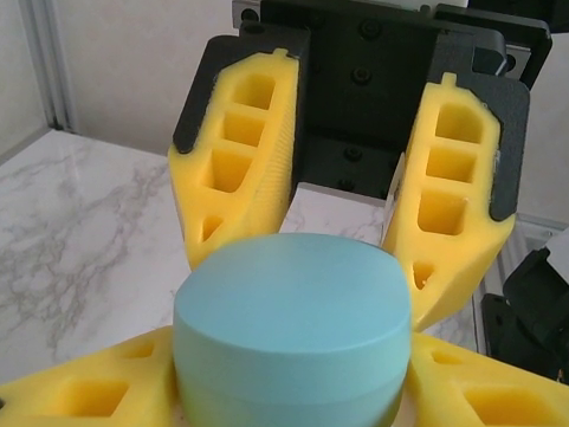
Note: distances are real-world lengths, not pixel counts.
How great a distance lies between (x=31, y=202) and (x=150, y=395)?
0.669 metres

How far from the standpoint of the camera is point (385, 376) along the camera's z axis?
0.064 m

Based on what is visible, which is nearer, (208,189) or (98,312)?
(208,189)

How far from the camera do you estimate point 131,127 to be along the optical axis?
2.753 feet

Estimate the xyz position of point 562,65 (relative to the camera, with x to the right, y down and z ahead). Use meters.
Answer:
(0.372, -0.198, 0.606)

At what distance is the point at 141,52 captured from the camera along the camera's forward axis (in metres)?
0.751

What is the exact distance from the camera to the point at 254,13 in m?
0.146

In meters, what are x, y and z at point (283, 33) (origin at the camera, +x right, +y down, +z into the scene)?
(0.000, -0.051, 0.130)

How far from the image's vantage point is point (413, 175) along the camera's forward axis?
106 mm

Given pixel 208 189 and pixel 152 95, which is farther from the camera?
pixel 152 95

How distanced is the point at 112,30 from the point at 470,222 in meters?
0.773

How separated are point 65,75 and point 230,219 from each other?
2.712 ft

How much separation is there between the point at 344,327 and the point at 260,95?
0.078m

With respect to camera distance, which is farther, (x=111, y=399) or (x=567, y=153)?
(x=567, y=153)

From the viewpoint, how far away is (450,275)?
0.317ft

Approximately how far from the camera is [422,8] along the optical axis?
0.139 m

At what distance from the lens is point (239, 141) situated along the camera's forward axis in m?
0.120
